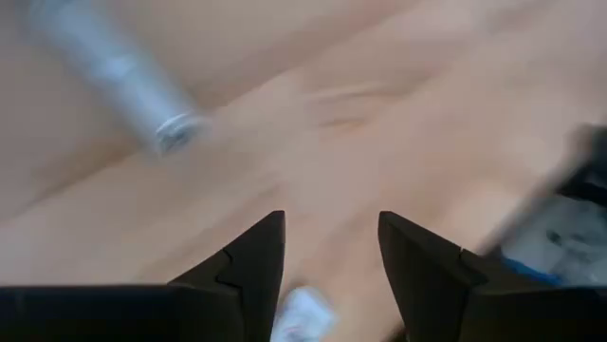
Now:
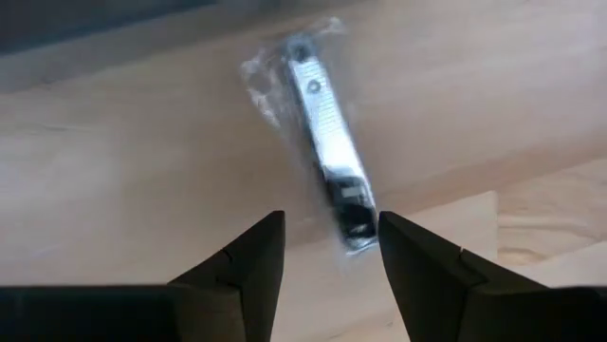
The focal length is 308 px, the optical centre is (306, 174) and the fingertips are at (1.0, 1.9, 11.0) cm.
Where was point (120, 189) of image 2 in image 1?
out of view
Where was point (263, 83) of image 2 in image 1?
out of view
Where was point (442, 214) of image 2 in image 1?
[257, 98]
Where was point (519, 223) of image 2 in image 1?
[328, 96]
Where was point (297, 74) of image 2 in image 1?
out of view
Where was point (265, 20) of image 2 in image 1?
out of view
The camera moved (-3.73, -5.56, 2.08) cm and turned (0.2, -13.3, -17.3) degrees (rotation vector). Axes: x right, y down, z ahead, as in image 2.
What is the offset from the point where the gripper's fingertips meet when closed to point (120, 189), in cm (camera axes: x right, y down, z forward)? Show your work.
Same point in image 1: out of view, so can't triangulate
Estimated depth ≈ 10.9 cm
Right of the camera = (x − centre x) × depth / focal length = (120 − 306) × 10.9 / 308 = -6.6 cm
Down from the camera = (y − centre y) × depth / focal length = (189 − 174) × 10.9 / 308 = 0.5 cm
From the fingertips = (right, down, depth) − fingertips = (-6.6, 0.5, 10.9) − (1.0, 1.9, 11.0) = (-7.6, -1.4, -0.1) cm
Is that point where the fingertips would close? no
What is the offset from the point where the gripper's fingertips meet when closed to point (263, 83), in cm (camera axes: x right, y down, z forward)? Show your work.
Same point in image 1: out of view, so can't triangulate
Estimated depth ≈ 10.6 cm
Right of the camera = (x − centre x) × depth / focal length = (263 − 306) × 10.6 / 308 = -1.5 cm
Down from the camera = (y − centre y) × depth / focal length = (83 − 174) × 10.6 / 308 = -3.1 cm
From the fingertips = (right, down, depth) − fingertips = (-1.5, -3.1, 10.6) − (1.0, 1.9, 11.0) = (-2.5, -5.0, -0.4) cm
Is that point where the fingertips would close? no
